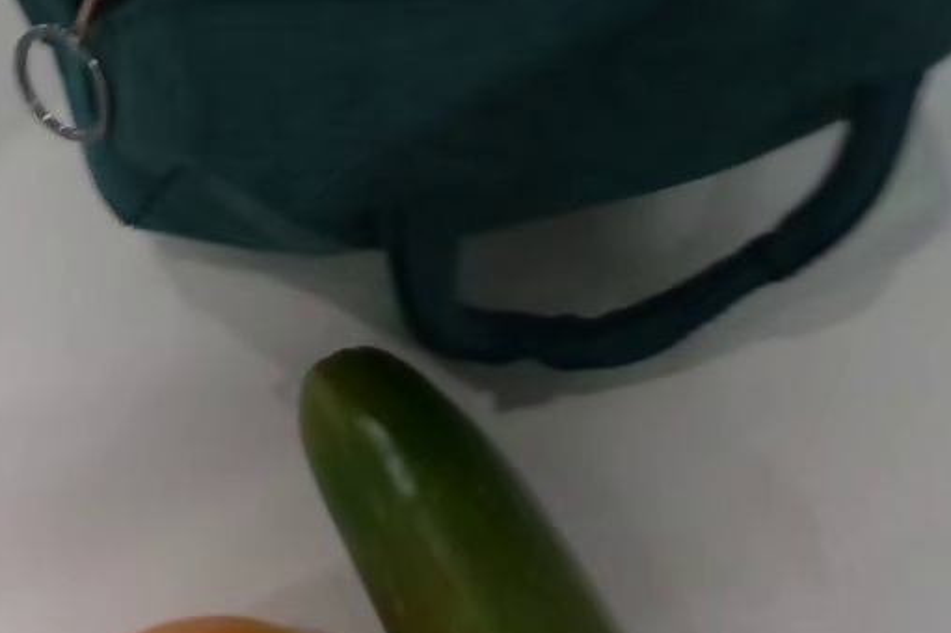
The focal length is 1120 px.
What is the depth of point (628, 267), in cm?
35.0
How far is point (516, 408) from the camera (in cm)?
32.1
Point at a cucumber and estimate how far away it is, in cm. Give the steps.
Position in the image: (436, 514)
Edge pixels: (360, 575), (516, 474)
Size in pixels = √((516 - 360)² + (575 - 474)²) = 186 px
Physical size ≈ 4.4 cm
Depth = focal length · physical size / size in pixels = 1120 · 4.4 / 186 = 26.5 cm
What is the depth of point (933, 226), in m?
0.357
